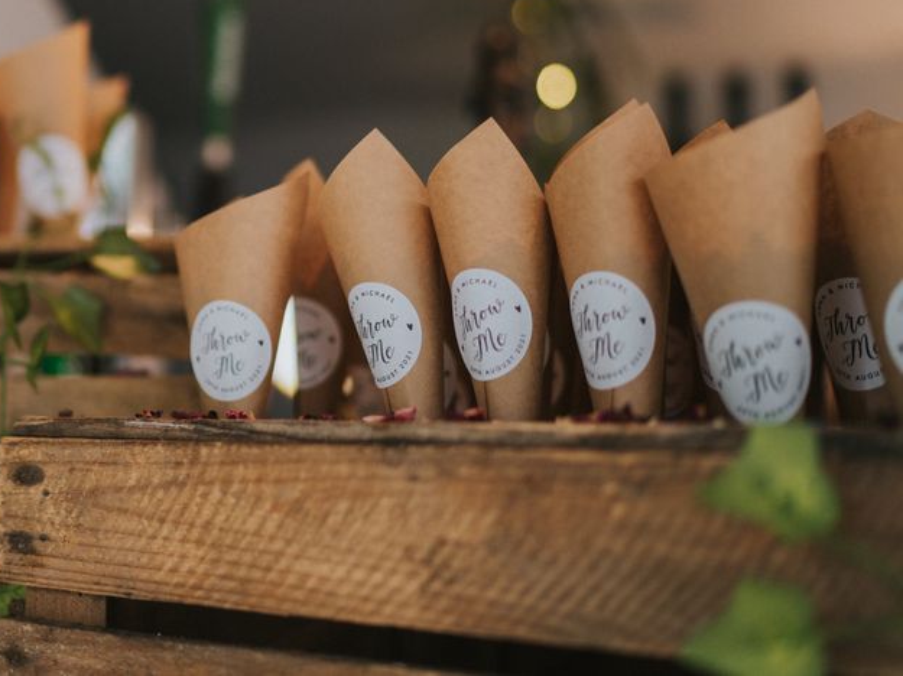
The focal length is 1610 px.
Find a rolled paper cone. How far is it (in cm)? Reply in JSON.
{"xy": [750, 253], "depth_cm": 65.4}
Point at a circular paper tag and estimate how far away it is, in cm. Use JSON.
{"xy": [759, 360], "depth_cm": 65.4}
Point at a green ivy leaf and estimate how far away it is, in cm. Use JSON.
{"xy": [778, 484], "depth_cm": 55.1}
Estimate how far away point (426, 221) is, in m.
0.767
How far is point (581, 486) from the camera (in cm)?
61.2
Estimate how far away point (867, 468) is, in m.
0.578
